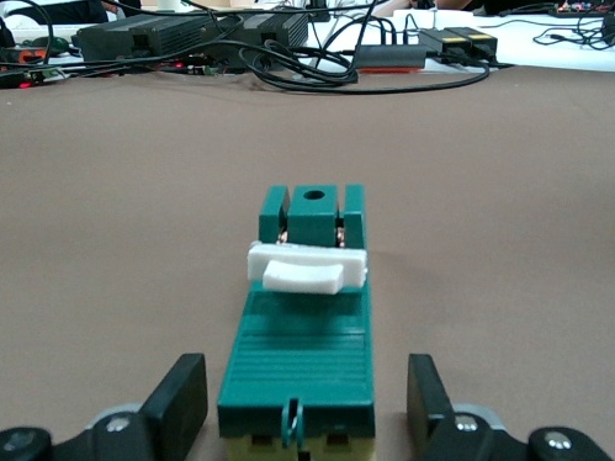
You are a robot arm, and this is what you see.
I'd like to know which is nearer the camera: point (x=232, y=402) or point (x=11, y=310). Point (x=232, y=402).
how far away is the white handle located at (x=308, y=266) from the camera in this shot About 151 mm.
Estimate the distance between the camera and point (x=141, y=330). About 204 mm.
